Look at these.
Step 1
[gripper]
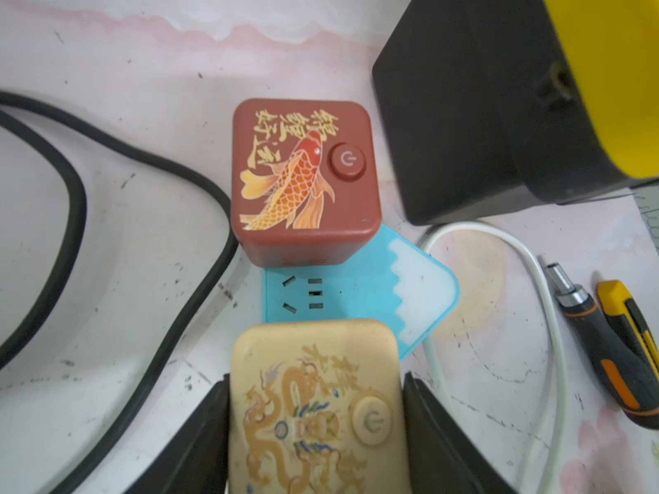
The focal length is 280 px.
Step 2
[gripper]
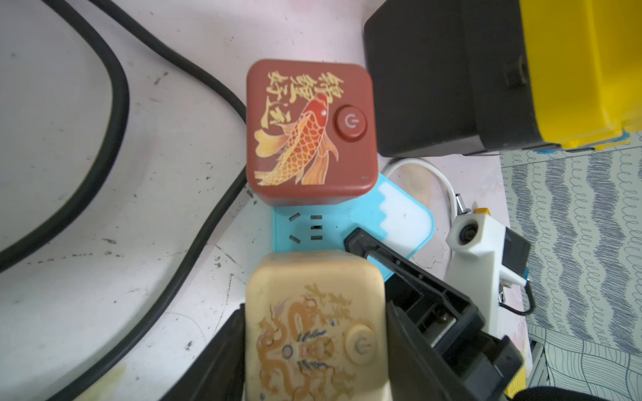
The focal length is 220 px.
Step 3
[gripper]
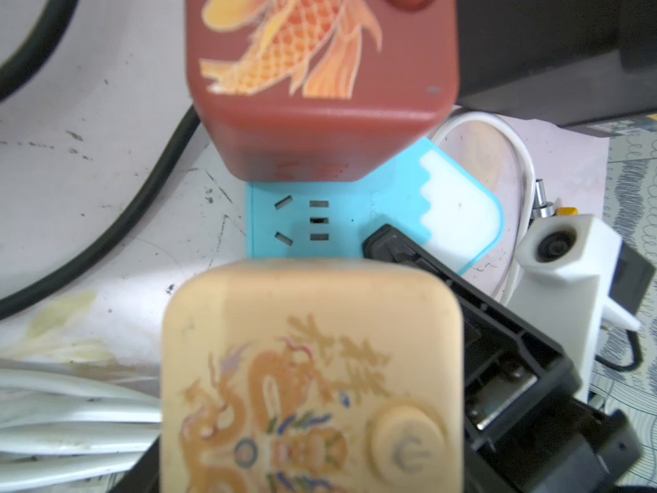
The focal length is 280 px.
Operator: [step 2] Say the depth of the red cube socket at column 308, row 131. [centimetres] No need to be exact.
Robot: Somewhere near 10 cm.
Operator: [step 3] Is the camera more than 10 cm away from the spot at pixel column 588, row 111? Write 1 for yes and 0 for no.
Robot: 1
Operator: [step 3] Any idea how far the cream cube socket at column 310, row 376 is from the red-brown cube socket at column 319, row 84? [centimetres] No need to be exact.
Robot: Somewhere around 5 cm.
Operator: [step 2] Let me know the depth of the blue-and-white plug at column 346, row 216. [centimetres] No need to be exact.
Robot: Roughly 15 cm from the viewpoint.
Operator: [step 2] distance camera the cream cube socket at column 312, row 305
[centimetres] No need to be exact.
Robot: Estimated at 9 cm.
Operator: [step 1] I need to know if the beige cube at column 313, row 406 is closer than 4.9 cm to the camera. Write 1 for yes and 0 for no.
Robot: 0
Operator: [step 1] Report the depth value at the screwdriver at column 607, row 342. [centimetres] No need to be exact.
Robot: Estimated at 26 cm.
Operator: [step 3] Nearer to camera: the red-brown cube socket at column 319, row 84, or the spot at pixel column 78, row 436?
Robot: The red-brown cube socket at column 319, row 84.
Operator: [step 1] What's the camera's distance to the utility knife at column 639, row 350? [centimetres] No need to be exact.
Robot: Around 28 cm.
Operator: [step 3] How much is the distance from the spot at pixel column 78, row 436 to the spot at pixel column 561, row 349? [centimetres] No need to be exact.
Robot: Straight line: 18 cm.
